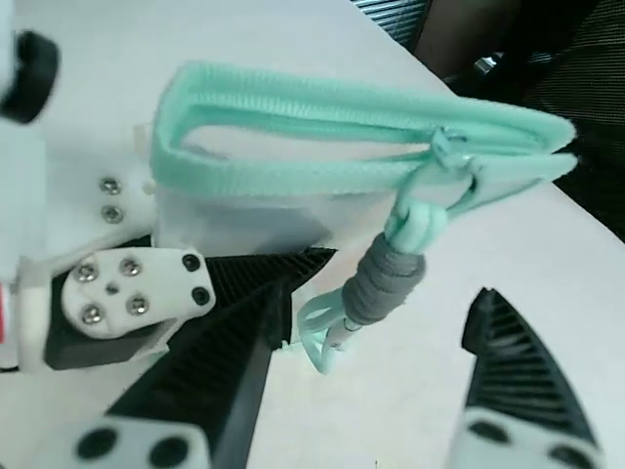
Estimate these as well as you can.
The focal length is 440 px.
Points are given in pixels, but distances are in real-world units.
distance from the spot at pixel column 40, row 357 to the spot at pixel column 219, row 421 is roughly 2.4 in
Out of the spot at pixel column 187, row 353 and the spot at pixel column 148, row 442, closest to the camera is the spot at pixel column 148, row 442.
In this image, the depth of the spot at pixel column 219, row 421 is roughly 3.4 in.
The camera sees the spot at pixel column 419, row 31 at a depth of 42.9 in.
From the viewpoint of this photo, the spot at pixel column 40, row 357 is 4.5 in away.
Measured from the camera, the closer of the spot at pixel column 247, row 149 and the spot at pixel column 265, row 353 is the spot at pixel column 265, row 353.
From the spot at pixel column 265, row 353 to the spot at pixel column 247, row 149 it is 12.2 in.
